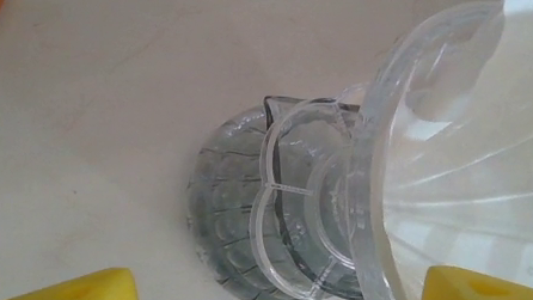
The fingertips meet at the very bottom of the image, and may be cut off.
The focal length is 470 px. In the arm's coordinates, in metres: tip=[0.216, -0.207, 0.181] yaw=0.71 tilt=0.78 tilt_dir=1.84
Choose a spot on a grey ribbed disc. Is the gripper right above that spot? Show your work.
Grey ribbed disc: pixel (230, 225)
Going straight down, the gripper lands at: (155, 257)
Error right in the picture ≈ 0.027 m
Error up in the picture ≈ 0.016 m
Picture right, in the arm's axes = (cos(yaw), sin(yaw)) = (cos(0.71), sin(0.71)) = (0.758, 0.652)
Picture up, in the arm's axes = (-sin(yaw), cos(yaw)) = (-0.652, 0.758)
Move = error right × picture right + error up × picture up = 0.027 × (0.758, 0.652) + 0.016 × (-0.652, 0.758) = (0.010, 0.030) m
Target = tip + move = (0.216, -0.207) + (0.010, 0.030) = (0.226, -0.177) m
Length of the move = √(0.010² + 0.030²) = 0.032 m
Lined up (within 0.02 m)? 0.032 ≥ 0.02, so no
